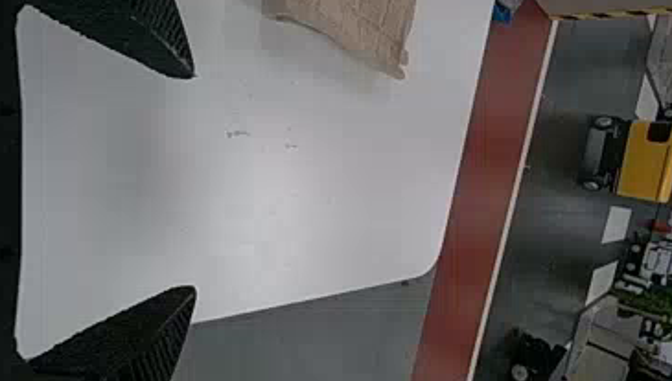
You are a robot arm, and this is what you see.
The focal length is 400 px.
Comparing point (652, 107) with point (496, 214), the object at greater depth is point (652, 107).
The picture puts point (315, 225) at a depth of 0.35 m.
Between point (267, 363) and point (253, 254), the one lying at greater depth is point (267, 363).
